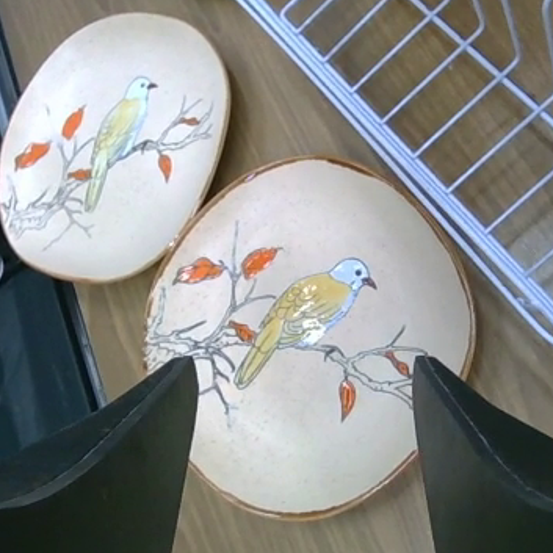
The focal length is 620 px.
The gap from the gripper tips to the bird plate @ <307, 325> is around 20.6 cm.
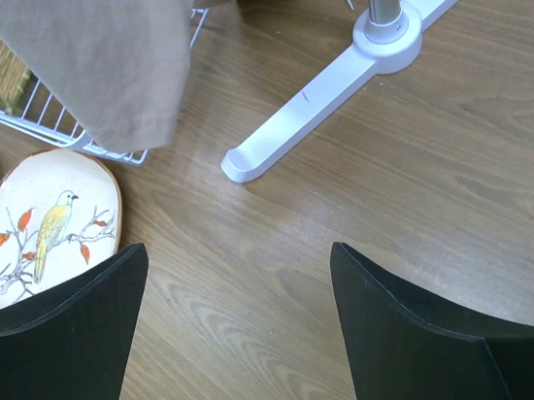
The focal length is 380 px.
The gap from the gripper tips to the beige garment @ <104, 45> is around 14.2 cm.
